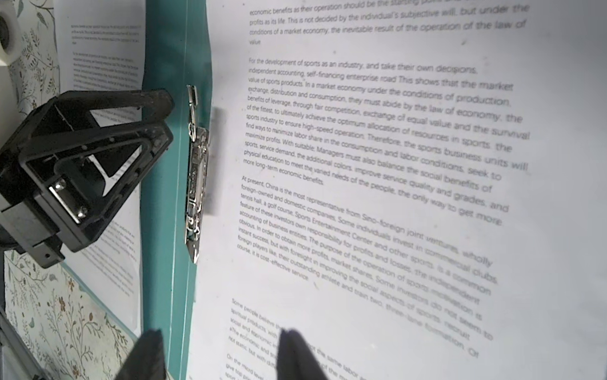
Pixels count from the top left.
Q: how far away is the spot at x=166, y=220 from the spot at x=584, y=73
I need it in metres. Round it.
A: 0.27 m
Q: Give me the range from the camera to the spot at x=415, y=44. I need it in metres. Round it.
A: 0.18 m
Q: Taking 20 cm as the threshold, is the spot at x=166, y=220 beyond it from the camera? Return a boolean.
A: True
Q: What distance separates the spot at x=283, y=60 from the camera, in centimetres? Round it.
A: 22 cm
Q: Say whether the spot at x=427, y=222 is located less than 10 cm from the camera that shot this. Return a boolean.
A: False
